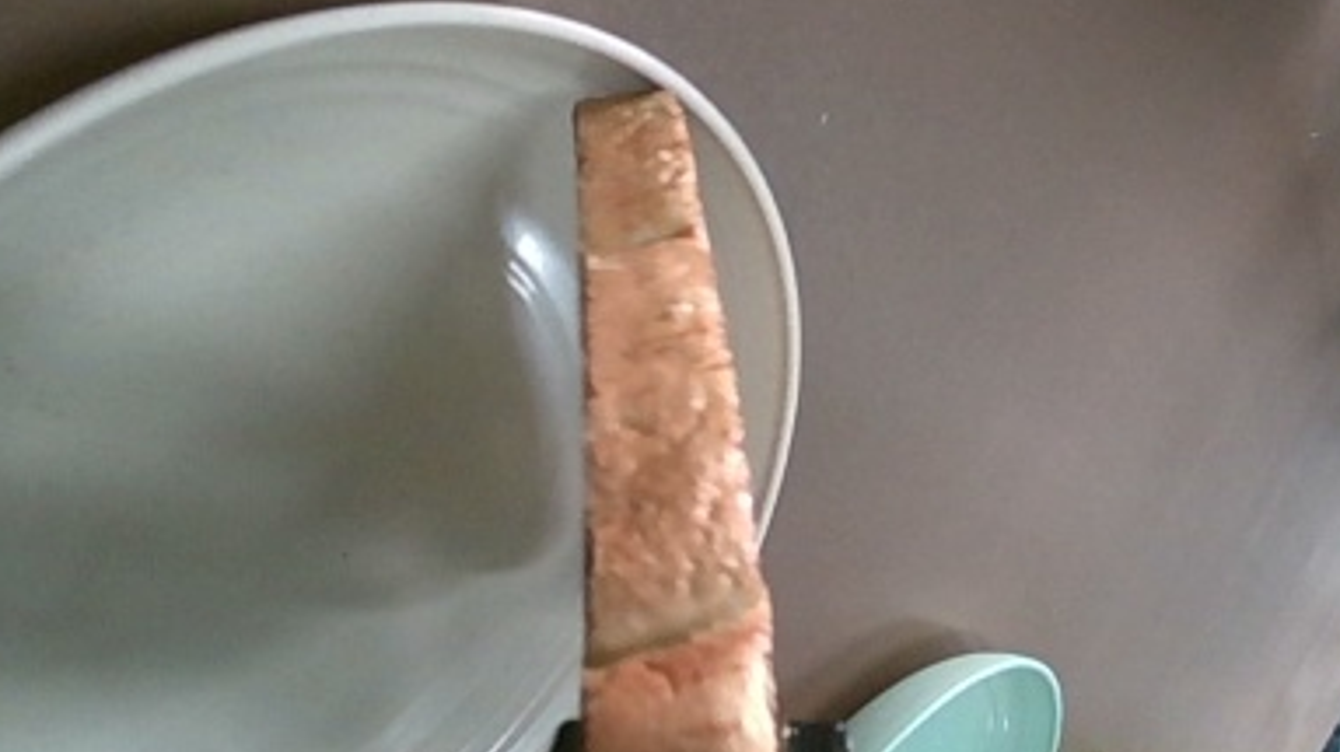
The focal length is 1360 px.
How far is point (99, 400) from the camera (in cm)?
18.8
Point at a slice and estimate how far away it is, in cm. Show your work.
Pixel: (673, 449)
Edge pixels: (584, 602), (766, 601)
Apparent size = √((766 - 584)² + (602 - 601)²) = 182 px
True size ≈ 2.0 cm
Distance from the camera = focal length · true size / apparent size = 1360 · 2.0 / 182 = 14.9 cm
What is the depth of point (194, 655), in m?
0.219
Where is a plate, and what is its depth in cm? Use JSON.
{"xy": [113, 554], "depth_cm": 20.0}
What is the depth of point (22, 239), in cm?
16.5
